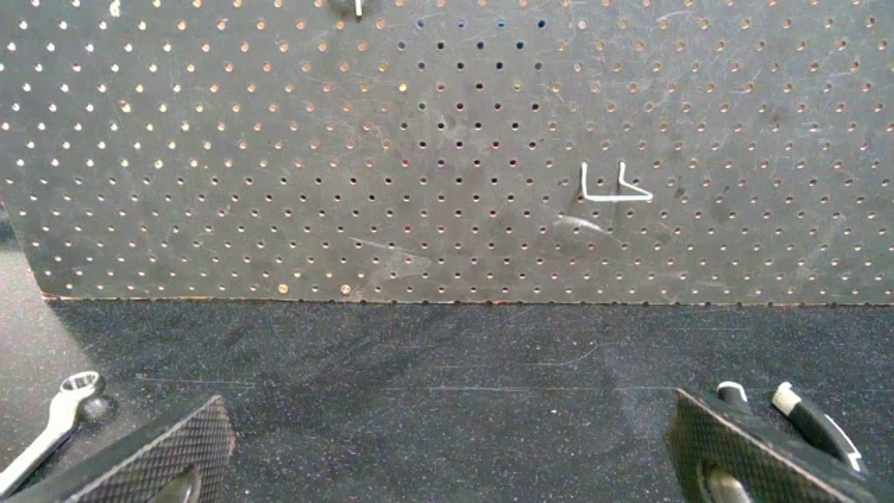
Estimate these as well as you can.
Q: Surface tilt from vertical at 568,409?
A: 90 deg
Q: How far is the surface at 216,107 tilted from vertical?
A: 7 deg
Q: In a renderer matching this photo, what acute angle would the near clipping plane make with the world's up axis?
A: 31 deg
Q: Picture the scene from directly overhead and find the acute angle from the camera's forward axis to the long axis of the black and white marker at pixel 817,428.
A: 9 deg
